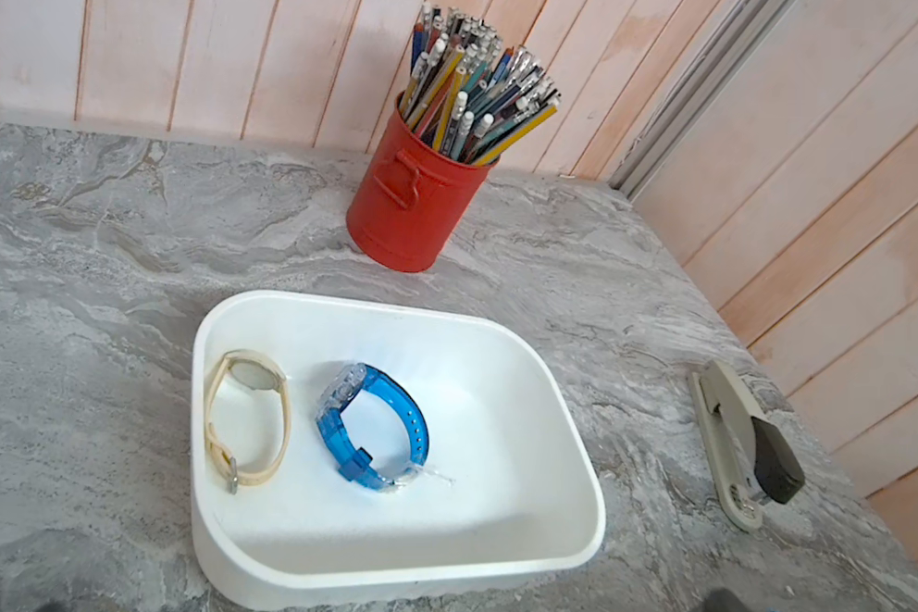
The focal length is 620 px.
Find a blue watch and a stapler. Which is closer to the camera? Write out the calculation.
Blue watch: at (362, 377), depth ≈ 39.7 cm
Stapler: at (732, 418), depth ≈ 54.3 cm
Compare the depths: 39.7 < 54.3
Closer: blue watch
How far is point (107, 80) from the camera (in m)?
0.52
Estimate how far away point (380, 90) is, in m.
0.63
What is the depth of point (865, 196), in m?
0.66
